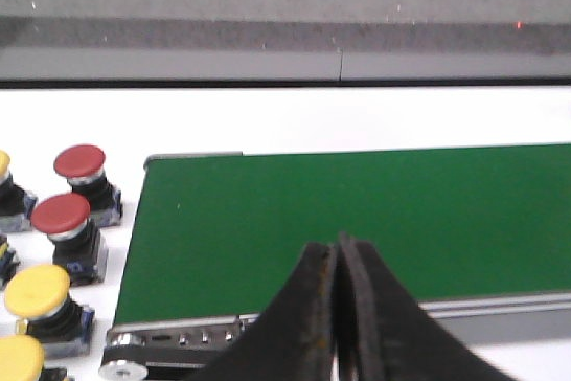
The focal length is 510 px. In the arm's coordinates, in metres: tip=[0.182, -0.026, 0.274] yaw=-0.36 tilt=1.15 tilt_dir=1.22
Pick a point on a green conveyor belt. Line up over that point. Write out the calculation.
Green conveyor belt: pixel (396, 218)
Spot straight below the gripper: below the image
Error right in the image ≈ 0.053 m
Error up in the image ≈ 0.193 m
Image right, in the arm's axes = (cos(yaw), sin(yaw)) = (cos(-0.36), sin(-0.36)) = (0.936, -0.352)
Image up, in the arm's axes = (-sin(yaw), cos(yaw)) = (0.352, 0.936)
Move = error right × image right + error up × image up = 0.053 × (0.936, -0.352) + 0.193 × (0.352, 0.936) = (0.118, 0.162) m
Goal = tip + move = (0.182, -0.026) + (0.118, 0.162) = (0.300, 0.136) m
Length of the move = √(0.118² + 0.162²) = 0.200 m
Lined up already (within 0.02 m)? 0.200 ≥ 0.02, so no
